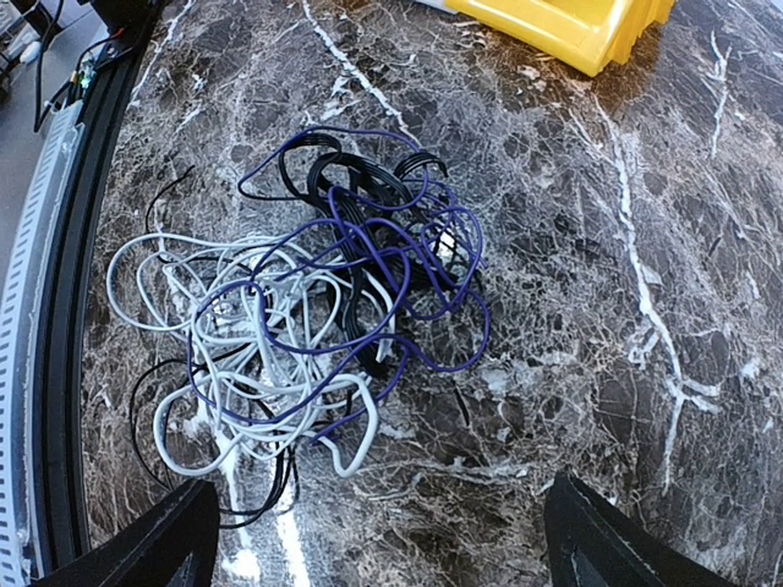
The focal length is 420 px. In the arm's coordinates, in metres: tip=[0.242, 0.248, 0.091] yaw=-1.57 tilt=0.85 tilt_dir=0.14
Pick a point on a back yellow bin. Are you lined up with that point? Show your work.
Back yellow bin: pixel (589, 33)
Spot straight below the gripper: (412, 485)
Gap right in the picture ≈ 0.119 m
Gap up in the picture ≈ 0.225 m
Picture right, in the arm's axes = (cos(yaw), sin(yaw)) = (cos(-1.57), sin(-1.57)) = (0.001, -1.000)
Picture up, in the arm's axes = (-sin(yaw), cos(yaw)) = (1.000, 0.001)
Move = gap right · picture right + gap up · picture up = 0.119 · (0.001, -1.000) + 0.225 · (1.000, 0.001) = (0.225, -0.119) m
Target = tip + move = (0.242, 0.248) + (0.225, -0.119) = (0.467, 0.129) m
Length of the move = √(0.225² + (-0.119)²) = 0.255 m
Lined up (within 0.02 m)? 0.255 ≥ 0.02, so no
